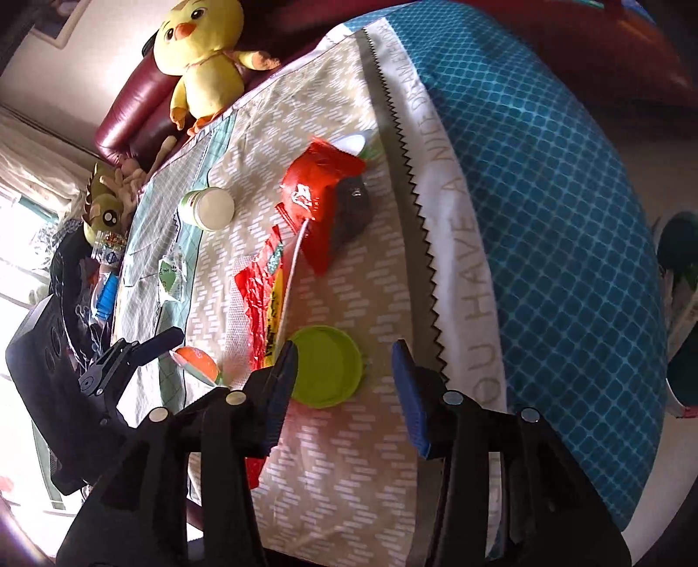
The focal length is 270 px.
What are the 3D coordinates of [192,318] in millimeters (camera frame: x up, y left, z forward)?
(-46, 192, 296)

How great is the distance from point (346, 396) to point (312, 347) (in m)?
0.043

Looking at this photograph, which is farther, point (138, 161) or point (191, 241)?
point (138, 161)

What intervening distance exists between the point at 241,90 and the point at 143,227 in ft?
1.611

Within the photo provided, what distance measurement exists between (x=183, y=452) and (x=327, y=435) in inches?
5.40

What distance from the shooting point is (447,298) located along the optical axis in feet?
0.504

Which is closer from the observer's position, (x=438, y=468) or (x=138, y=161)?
(x=438, y=468)

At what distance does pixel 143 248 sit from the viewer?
0.474 m

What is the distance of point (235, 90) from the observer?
0.599m

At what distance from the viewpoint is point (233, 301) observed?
25.9 centimetres

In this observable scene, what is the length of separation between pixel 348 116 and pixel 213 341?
11.39 inches

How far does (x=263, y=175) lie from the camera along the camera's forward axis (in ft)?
0.990

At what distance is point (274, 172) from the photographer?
11.48 inches

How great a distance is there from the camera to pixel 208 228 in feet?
0.936

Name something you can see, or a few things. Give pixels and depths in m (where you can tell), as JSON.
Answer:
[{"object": "green lid", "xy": [325, 366], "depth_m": 0.181}, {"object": "cloth", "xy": [545, 217], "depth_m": 0.140}, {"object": "orange-red bag", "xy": [323, 196], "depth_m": 0.177}, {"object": "red wrapper", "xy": [261, 300]}]

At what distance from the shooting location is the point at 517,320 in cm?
13.5

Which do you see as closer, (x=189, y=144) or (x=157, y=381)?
(x=157, y=381)

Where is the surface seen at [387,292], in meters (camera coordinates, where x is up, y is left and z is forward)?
(-0.007, -0.029, 0.185)
